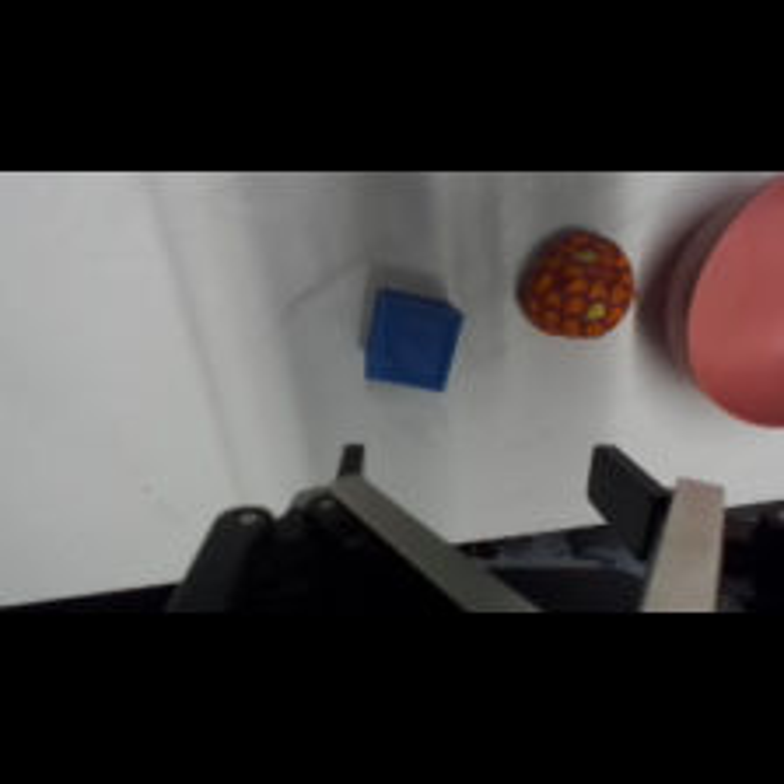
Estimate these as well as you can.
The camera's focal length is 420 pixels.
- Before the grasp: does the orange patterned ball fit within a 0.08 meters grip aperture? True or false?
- True
